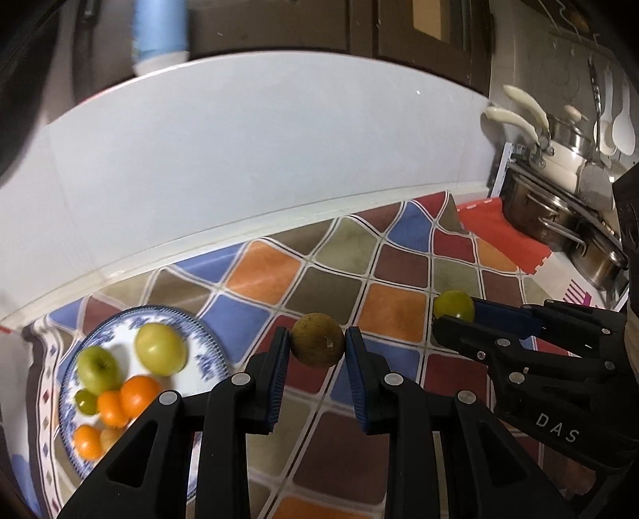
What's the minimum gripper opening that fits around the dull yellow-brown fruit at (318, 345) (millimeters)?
The breadth of the dull yellow-brown fruit at (318, 345) is about 25 millimeters.
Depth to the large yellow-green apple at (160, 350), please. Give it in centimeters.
The large yellow-green apple at (160, 350) lies at roughly 16.6 centimeters from the camera.
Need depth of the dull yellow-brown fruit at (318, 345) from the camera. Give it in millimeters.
The depth of the dull yellow-brown fruit at (318, 345) is 106 millimeters.
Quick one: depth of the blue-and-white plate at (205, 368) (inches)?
The estimated depth of the blue-and-white plate at (205, 368) from the camera is 7.3 inches.
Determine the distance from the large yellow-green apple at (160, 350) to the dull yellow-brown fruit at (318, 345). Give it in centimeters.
The segment joining the large yellow-green apple at (160, 350) and the dull yellow-brown fruit at (318, 345) has a length of 14.6 centimeters.
